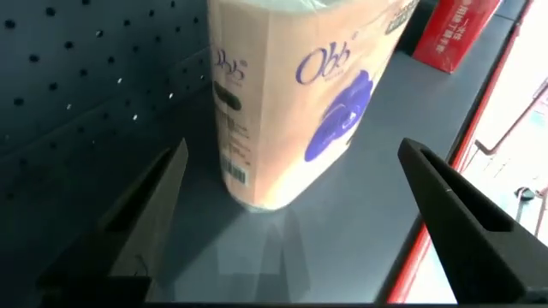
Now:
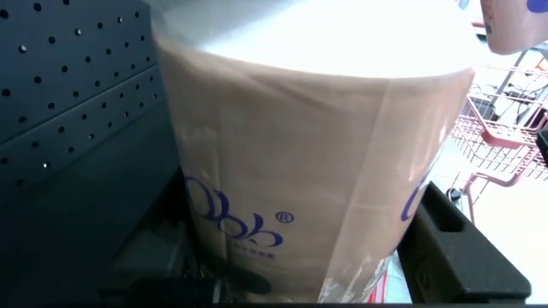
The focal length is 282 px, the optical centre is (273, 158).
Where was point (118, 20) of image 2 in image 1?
out of view
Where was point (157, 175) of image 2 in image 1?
hidden
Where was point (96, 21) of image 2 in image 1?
out of view
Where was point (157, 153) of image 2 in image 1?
hidden
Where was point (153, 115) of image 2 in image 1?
hidden
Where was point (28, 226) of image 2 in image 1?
[159, 143]
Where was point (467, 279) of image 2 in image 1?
on the gripper
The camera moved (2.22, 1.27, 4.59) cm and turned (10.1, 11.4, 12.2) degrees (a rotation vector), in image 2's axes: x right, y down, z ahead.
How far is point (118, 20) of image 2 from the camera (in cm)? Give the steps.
In image 1: out of view, so can't triangulate
Depth ≈ 30.4 cm
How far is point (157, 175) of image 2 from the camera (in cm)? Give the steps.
In image 1: hidden, so can't triangulate
Depth ≈ 28.8 cm
